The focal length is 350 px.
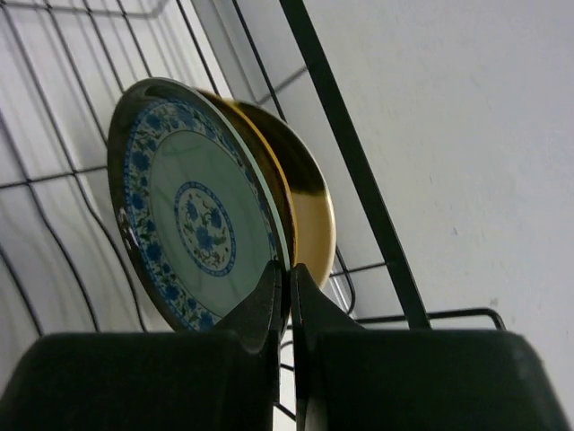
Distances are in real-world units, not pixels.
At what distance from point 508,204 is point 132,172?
0.302m

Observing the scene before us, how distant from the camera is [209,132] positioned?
0.521 ft

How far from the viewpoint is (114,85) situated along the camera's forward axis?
278 mm

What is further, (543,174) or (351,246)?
(351,246)

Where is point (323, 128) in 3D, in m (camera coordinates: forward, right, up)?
(0.395, 0.033, 0.102)

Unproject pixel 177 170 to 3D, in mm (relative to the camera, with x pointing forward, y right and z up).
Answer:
(188, -62, 27)

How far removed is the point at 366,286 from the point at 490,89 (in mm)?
241

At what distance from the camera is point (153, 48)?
12.21 inches

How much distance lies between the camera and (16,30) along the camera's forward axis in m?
0.242

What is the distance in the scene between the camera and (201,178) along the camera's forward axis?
179 mm

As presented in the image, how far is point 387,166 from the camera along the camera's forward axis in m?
0.364

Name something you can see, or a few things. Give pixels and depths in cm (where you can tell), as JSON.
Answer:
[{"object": "mustard-brown plate", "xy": [305, 197]}, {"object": "round teal-grey blue-patterned plate", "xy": [193, 215], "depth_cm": 19.4}]

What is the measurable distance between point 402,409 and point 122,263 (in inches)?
10.01

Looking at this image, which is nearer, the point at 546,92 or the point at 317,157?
the point at 546,92

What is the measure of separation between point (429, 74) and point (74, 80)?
0.291m

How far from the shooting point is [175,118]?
0.170 meters

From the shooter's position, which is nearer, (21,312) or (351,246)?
(21,312)

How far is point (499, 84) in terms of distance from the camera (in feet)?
0.933
